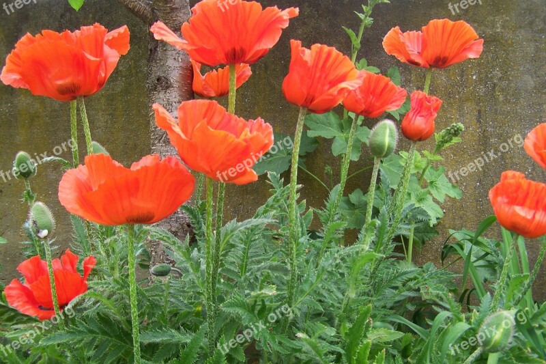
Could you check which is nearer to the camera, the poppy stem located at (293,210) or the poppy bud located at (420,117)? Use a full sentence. The nearer to the camera, of the poppy stem located at (293,210) and the poppy bud located at (420,117), is the poppy stem.
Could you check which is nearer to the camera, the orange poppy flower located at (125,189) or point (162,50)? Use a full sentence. The nearer to the camera, of the orange poppy flower located at (125,189) and point (162,50), is the orange poppy flower located at (125,189).
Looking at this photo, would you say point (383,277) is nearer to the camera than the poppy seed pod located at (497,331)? No
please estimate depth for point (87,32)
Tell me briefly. Point (87,32) is at a depth of 66.6 cm.
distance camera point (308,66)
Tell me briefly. Point (308,66) is at a depth of 62.5 cm.
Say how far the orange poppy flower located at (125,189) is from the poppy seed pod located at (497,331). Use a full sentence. As the crow flies, the orange poppy flower located at (125,189) to the poppy seed pod located at (497,331) is 32.6 cm.
